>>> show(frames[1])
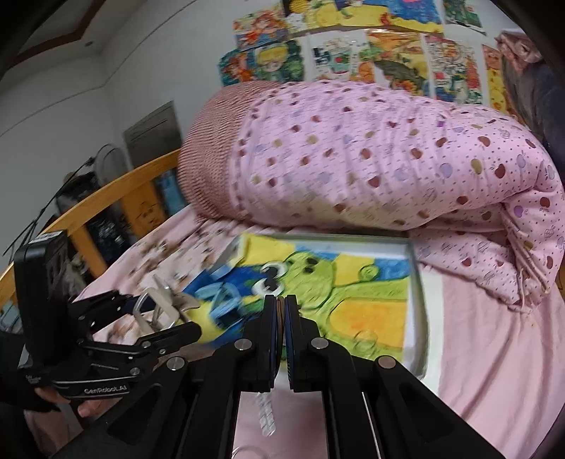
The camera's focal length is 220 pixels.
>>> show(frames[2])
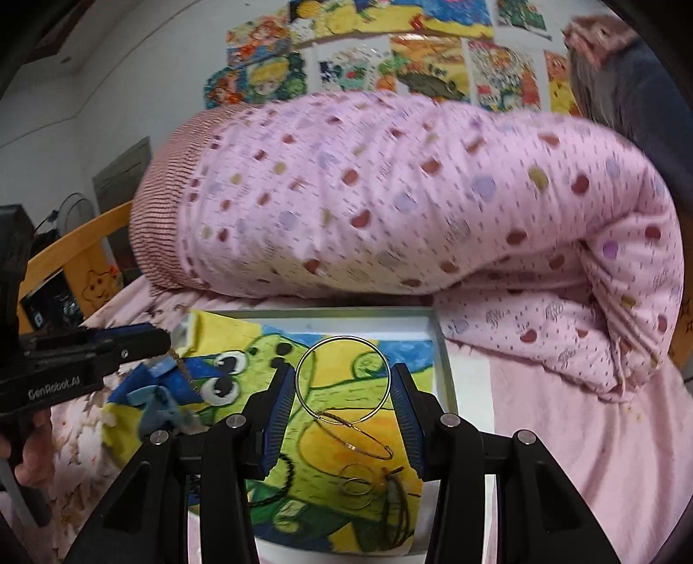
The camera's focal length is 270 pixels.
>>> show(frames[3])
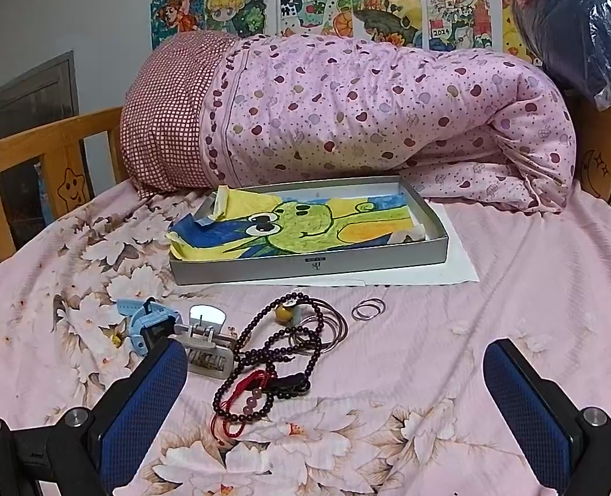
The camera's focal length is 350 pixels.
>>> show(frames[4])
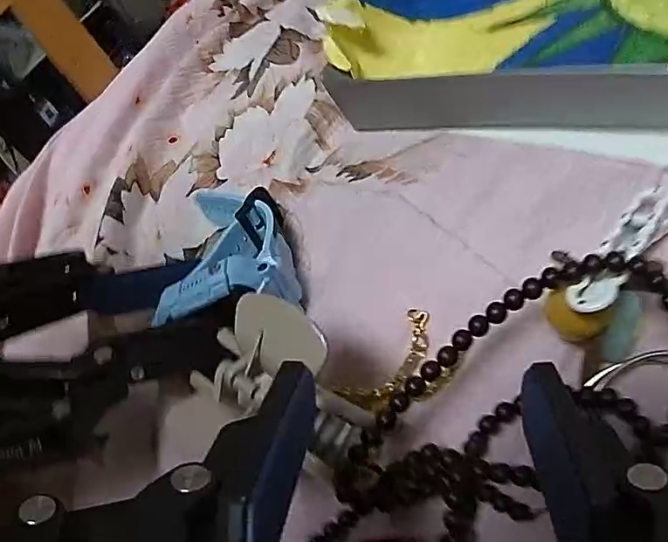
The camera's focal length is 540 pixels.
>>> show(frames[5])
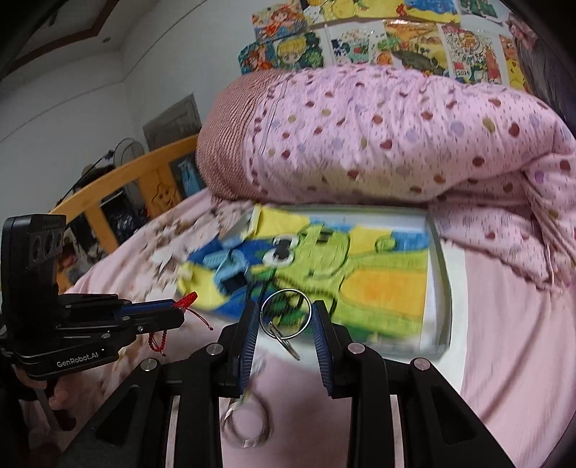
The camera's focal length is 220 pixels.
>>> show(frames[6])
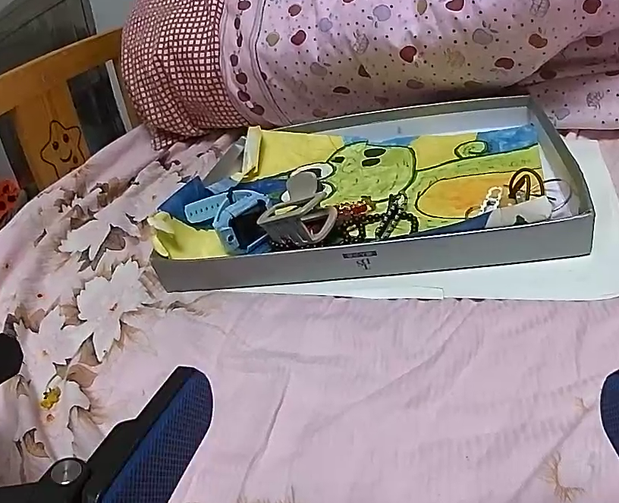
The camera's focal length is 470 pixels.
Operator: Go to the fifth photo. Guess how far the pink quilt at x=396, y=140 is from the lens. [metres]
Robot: About 0.245 meters.
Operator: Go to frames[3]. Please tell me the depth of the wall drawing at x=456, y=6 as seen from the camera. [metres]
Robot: About 1.007 meters.
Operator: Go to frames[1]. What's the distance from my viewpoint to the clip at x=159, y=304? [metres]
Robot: About 0.165 meters.
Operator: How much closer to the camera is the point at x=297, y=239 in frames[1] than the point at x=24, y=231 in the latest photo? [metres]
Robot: 0.109 meters.
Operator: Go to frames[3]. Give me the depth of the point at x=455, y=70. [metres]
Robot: About 0.492 meters.
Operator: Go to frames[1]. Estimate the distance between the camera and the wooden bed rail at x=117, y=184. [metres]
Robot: About 0.463 meters.
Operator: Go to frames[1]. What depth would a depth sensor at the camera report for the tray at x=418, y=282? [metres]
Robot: About 0.268 meters.
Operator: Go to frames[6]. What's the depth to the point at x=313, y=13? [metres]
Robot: About 0.493 meters.
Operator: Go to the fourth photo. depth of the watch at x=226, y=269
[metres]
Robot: About 0.190 meters.
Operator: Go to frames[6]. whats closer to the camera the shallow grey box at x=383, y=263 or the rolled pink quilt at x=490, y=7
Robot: The shallow grey box.
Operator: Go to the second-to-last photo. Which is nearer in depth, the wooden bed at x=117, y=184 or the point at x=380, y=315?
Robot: The point at x=380, y=315.
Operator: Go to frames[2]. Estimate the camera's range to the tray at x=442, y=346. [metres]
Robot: About 0.250 meters.
